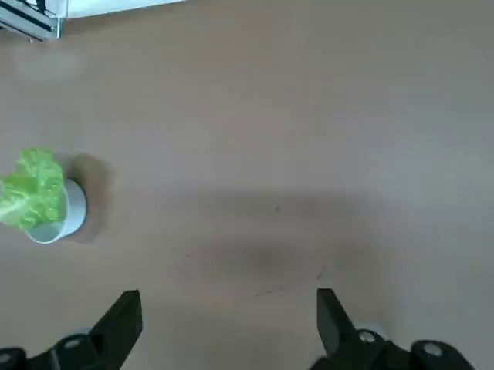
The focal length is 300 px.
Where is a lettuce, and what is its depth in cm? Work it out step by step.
Position in the image: (32, 196)
Opposite edges: (32, 148), (32, 227)
Span in pixels = 227 - 148 = 79 px
True span ≈ 13.4 cm
Distance from the camera = focal length · true span / span in pixels = 300 · 13.4 / 79 = 50.9 cm
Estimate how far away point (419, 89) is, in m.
0.347
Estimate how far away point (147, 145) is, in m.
0.479
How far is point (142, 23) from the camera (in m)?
0.484
